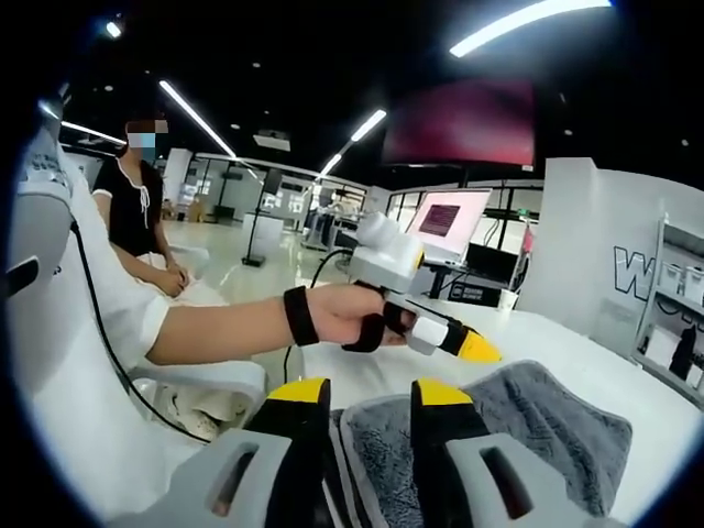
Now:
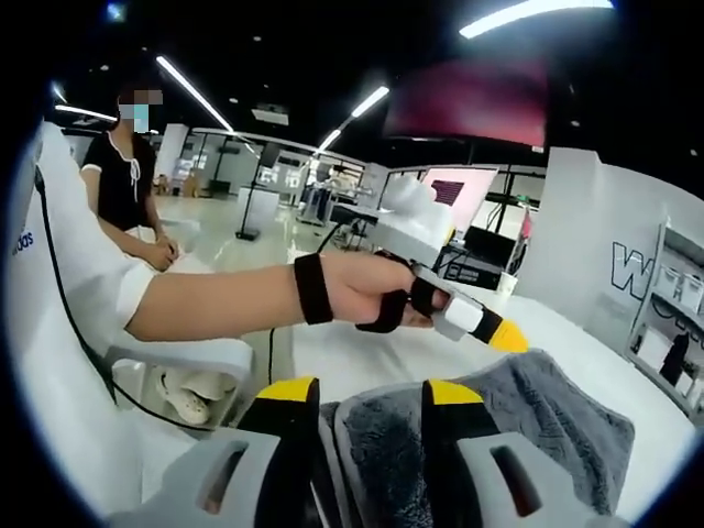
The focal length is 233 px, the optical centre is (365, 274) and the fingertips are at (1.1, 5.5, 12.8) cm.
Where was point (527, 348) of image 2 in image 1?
[506, 357]
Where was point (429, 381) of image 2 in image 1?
[418, 381]
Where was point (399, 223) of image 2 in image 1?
[370, 256]
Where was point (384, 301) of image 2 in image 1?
[364, 324]
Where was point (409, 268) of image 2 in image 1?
[380, 294]
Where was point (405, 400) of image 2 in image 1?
[401, 409]
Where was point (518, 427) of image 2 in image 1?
[507, 429]
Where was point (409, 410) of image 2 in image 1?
[403, 415]
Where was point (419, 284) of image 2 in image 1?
[389, 307]
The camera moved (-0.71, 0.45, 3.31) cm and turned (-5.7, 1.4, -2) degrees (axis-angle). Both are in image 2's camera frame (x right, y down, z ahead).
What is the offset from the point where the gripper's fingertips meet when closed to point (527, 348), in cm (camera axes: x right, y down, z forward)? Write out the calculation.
Match in image 1: (506, 357)
Lens distortion: too large to triangulate
Depth by eye ≈ 17.2 cm
Right of the camera ≈ 15.3 cm
Down from the camera ≈ 7.0 cm
Offset = (right, down, depth) − fingertips = (15.3, 7.0, 17.2) − (1.1, 5.5, 12.8) = (14.2, 1.5, 4.4) cm
Would the fingertips close on that exact spot? no
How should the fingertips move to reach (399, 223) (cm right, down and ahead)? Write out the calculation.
Match in image 1: (370, 256)
Lens distortion: too large to triangulate
Depth by eye ≈ 19.9 cm
Right of the camera = (x − centre x) × depth / focal length = (399 − 365) × 19.9 / 233 = 2.9 cm
Down from the camera = (y − centre y) × depth / focal length = (223 − 274) × 19.9 / 233 = -4.4 cm
Offset = (right, down, depth) − fingertips = (2.9, -4.4, 19.9) − (1.1, 5.5, 12.8) = (1.8, -9.9, 7.1) cm
Would the fingertips close on that exact spot? no
